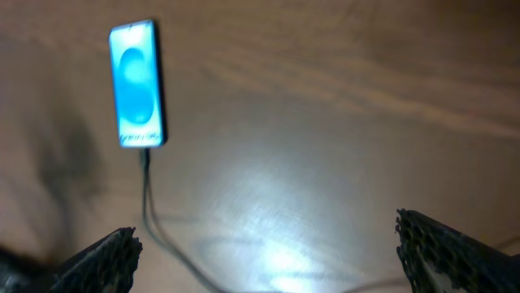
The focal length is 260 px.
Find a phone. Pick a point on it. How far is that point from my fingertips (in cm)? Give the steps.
Where the fingertips would meet: at (257, 242), depth ≈ 9.5 cm
Phone: at (140, 114), depth ≈ 34.6 cm
Forward = object depth − fingertip depth = 34.6 − 9.5 = 25.1 cm
Right of the fingertips ≈ -15.4 cm
Down from the fingertips ≈ -7.5 cm
Straight-line distance = √(forward² + right² + down²) = √(25.1² + (-15.4)² + (-7.5)²) = 30.4 cm
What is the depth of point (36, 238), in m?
0.460
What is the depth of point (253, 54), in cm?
29.7
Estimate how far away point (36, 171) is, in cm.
43.8
